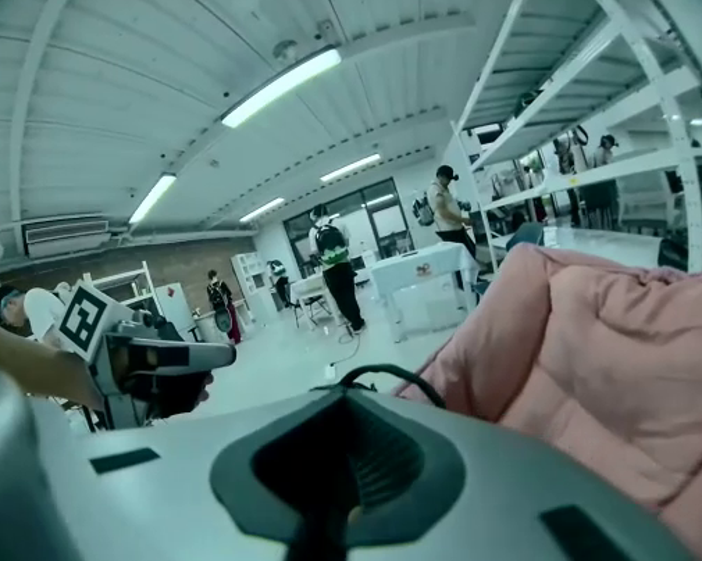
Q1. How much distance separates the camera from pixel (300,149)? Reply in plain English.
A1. From where the picture was taken, pixel (300,149) is about 3.212 m away.

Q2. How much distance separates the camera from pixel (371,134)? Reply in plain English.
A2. From where the picture was taken, pixel (371,134) is about 3.291 m away.

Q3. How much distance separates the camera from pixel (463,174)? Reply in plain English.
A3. From where the picture was taken, pixel (463,174) is about 4.293 m away.

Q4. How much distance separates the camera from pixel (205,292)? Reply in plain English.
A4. From where the picture was taken, pixel (205,292) is about 4.251 m away.

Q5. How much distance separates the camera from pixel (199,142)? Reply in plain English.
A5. From where the picture was taken, pixel (199,142) is about 1.940 m away.

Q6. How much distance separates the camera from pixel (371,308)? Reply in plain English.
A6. From where the picture was taken, pixel (371,308) is about 3.335 m away.

